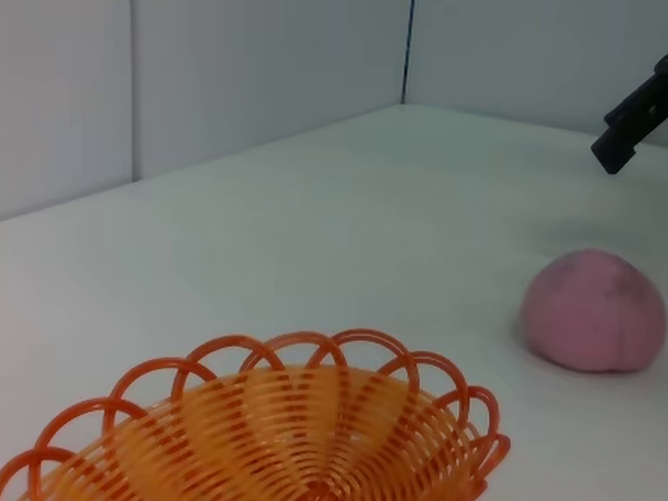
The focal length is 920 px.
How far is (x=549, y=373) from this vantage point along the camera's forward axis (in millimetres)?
416

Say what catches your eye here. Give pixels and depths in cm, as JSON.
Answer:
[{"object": "basket", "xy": [243, 480], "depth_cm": 31.1}]

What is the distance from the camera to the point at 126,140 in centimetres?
61.7

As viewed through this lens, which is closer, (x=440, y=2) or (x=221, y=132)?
(x=221, y=132)

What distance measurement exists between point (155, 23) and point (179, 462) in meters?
0.378

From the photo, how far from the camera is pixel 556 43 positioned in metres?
0.832

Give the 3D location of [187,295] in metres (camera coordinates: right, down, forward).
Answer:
(-0.075, 0.023, 0.470)

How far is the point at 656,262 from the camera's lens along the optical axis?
551 millimetres

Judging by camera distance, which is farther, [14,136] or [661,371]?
[14,136]

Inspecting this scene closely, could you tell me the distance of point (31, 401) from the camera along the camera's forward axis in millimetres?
370

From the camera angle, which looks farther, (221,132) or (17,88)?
(221,132)

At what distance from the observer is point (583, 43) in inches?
32.30

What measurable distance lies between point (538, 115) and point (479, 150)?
12.6cm

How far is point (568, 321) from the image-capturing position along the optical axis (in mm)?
410

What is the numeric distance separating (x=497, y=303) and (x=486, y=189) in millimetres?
200

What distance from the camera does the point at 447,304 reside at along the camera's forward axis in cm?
47.8

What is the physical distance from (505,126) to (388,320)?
446 mm

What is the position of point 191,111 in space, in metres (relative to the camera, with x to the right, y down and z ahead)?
(-0.102, -0.100, 0.661)
